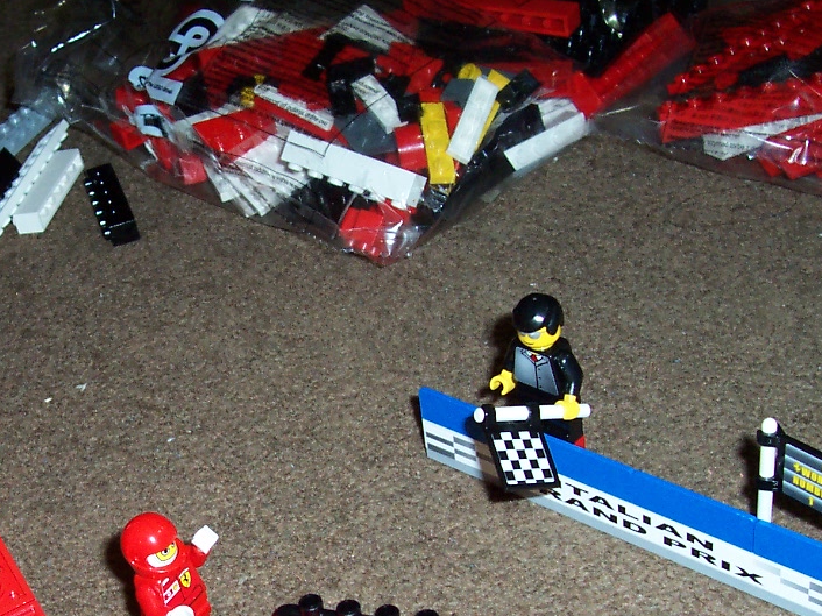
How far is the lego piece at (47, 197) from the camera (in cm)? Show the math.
Edge pixels: (75, 148), (21, 234)
Actual size: about 3.8 cm
Size in pixels = sqrt((75 - 21)^2 + (234 - 148)^2) = 102 px
Focal length: about 1490 px
Distance from the camera = focal length * actual size / size in pixels = 1490 * 3.8 / 102 = 55.5 cm
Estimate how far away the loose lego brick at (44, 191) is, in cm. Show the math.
Edge pixels: (75, 149), (21, 234)
Actual size: about 3.8 cm
Size in pixels = sqrt((75 - 21)^2 + (234 - 149)^2) = 101 px
Distance from the camera = focal length * actual size / size in pixels = 1490 * 3.8 / 101 = 56.1 cm
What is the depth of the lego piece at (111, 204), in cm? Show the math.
Edge pixels: (95, 166), (125, 244)
Actual size: about 3.0 cm
Size in pixels = sqrt((125 - 95)^2 + (244 - 166)^2) = 84 px
Distance from the camera = focal length * actual size / size in pixels = 1490 * 3.0 / 84 = 53.2 cm
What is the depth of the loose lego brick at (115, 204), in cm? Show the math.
Edge pixels: (95, 166), (125, 243)
Actual size: about 3.0 cm
Size in pixels = sqrt((125 - 95)^2 + (243 - 166)^2) = 83 px
Distance from the camera = focal length * actual size / size in pixels = 1490 * 3.0 / 83 = 53.9 cm
